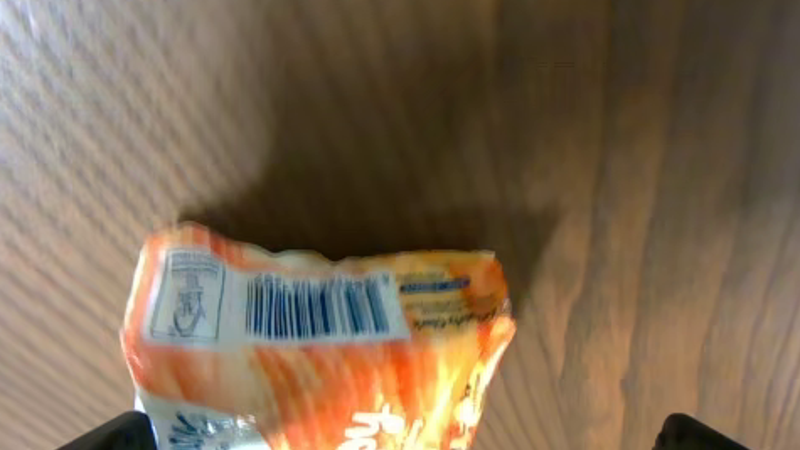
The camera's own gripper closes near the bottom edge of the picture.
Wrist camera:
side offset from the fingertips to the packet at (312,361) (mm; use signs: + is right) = -14
